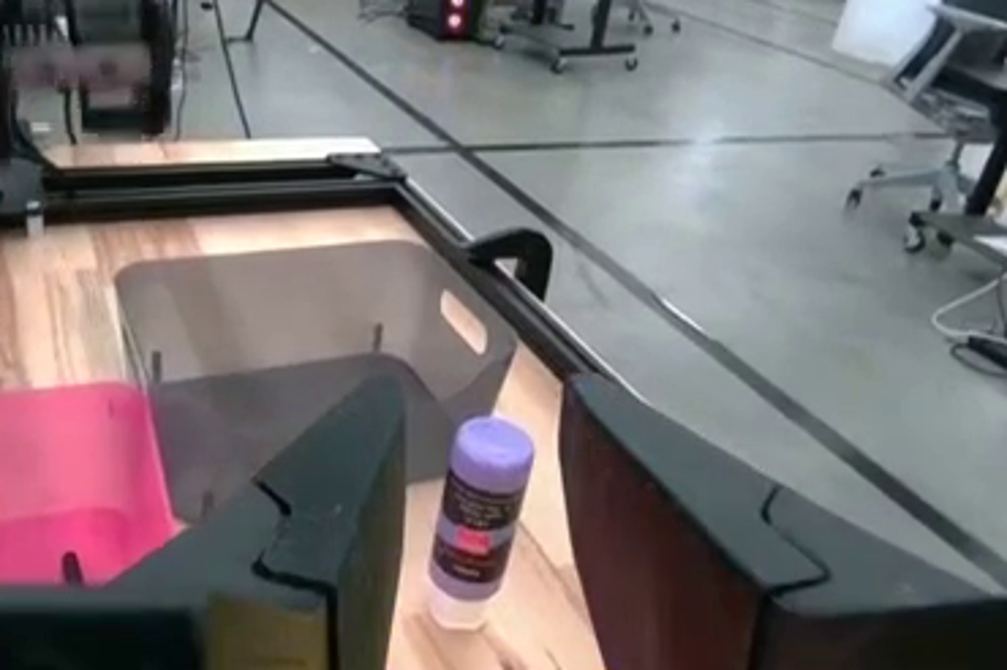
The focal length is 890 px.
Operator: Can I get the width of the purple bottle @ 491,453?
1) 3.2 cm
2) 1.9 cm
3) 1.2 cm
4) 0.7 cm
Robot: 1)
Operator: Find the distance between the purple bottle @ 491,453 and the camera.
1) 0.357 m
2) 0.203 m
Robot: 1)
